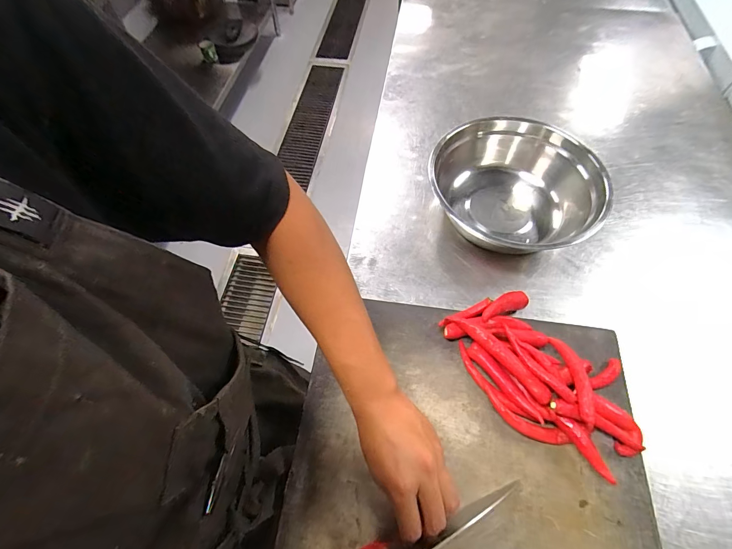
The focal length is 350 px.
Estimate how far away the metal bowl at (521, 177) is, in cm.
55.3
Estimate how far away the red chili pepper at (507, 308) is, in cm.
46.2
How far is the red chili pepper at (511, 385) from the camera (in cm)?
40.5
